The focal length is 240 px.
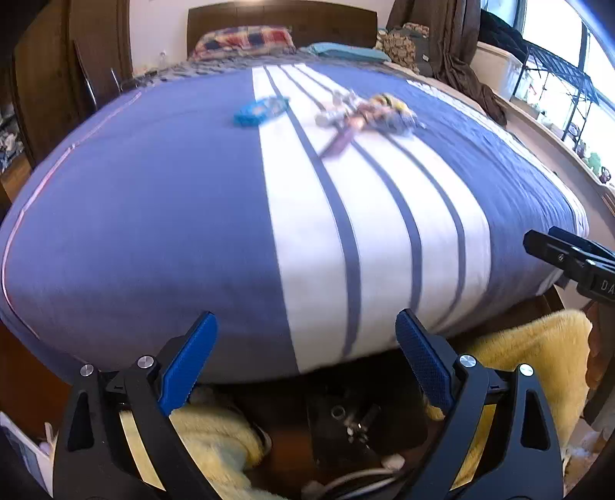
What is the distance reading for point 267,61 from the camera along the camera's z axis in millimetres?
853

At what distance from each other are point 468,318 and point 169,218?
33.1 centimetres

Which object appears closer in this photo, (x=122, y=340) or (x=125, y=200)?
(x=122, y=340)

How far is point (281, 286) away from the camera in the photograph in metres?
0.148

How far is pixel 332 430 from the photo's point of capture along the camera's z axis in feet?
1.367

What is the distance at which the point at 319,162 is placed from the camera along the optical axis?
205 millimetres

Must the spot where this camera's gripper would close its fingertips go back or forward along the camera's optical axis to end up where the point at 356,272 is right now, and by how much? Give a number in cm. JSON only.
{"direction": "forward", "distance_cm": 2.5}

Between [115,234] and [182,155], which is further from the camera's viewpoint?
[182,155]

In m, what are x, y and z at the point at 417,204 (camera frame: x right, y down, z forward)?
(0.089, -0.036, 0.177)

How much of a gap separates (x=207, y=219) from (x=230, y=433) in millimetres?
331

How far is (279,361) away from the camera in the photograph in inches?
7.30

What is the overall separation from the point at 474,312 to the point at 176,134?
433 mm

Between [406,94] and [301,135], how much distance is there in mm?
489

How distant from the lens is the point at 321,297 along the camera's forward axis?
0.155 meters

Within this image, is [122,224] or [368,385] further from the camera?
[368,385]

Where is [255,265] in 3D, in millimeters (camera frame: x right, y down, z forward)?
(-34, 11, 147)

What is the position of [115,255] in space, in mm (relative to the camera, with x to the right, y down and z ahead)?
(-146, 5, 135)

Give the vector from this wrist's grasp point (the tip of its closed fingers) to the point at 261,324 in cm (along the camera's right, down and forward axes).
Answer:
(-3.1, 1.7, 2.2)

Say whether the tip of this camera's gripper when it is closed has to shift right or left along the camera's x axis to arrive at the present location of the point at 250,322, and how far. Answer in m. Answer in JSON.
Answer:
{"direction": "left", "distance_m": 0.039}

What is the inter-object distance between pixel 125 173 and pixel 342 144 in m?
0.243

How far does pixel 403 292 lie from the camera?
16.7cm

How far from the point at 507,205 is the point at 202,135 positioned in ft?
1.236

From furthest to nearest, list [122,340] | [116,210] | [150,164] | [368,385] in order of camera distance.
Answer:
[368,385] > [150,164] > [116,210] > [122,340]

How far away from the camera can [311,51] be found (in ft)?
3.753

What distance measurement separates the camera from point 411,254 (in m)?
0.163

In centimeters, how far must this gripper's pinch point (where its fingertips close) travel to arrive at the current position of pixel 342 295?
3.5

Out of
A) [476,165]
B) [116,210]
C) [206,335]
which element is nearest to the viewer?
[206,335]
